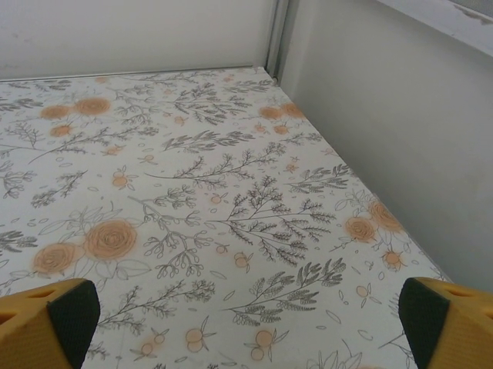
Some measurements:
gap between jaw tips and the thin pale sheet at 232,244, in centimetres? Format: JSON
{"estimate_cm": 16.8}
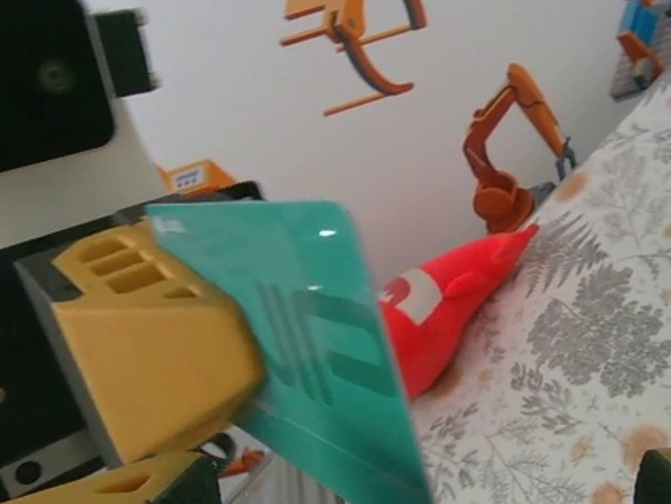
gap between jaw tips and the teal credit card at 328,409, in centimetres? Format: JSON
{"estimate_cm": 2.1}
